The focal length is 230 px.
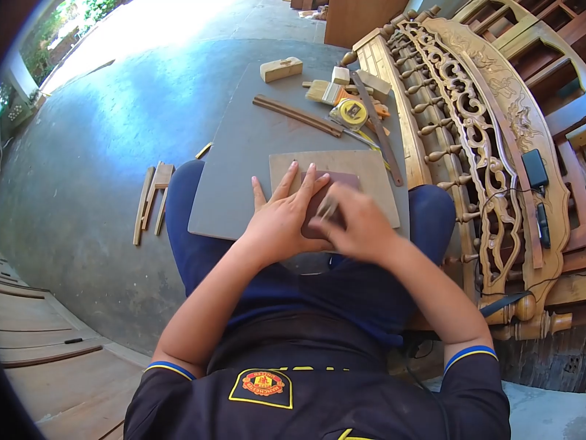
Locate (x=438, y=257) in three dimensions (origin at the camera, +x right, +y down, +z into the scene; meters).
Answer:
(0.289, 0.075, 0.379)

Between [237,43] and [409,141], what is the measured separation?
1.367 metres

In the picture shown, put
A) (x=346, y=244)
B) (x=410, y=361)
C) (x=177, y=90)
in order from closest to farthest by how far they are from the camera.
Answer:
(x=346, y=244), (x=410, y=361), (x=177, y=90)

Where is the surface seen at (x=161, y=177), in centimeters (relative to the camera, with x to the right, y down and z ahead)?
(-56.4, -18.1, 83.1)

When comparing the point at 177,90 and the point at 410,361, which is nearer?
the point at 410,361

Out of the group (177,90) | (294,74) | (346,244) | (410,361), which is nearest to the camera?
(346,244)

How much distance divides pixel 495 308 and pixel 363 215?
434mm

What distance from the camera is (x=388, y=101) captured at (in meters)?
0.471

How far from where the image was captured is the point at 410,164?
63.5 cm

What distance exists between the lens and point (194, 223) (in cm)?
35.9

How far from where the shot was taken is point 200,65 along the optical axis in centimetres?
110.3

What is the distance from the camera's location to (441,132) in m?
0.634

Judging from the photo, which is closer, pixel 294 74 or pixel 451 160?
pixel 294 74

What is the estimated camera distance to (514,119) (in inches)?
13.84

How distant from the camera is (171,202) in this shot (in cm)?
43.3

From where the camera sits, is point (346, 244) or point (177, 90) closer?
point (346, 244)

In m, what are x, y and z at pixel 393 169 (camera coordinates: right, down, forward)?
(0.201, -0.103, 0.415)

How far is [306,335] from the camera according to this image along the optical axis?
317mm

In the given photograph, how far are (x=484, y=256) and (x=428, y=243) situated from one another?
0.212m

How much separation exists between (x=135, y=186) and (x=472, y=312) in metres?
1.205

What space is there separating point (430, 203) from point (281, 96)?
398 mm

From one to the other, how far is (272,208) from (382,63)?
0.971 meters

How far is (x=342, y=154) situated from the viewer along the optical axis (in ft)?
1.308
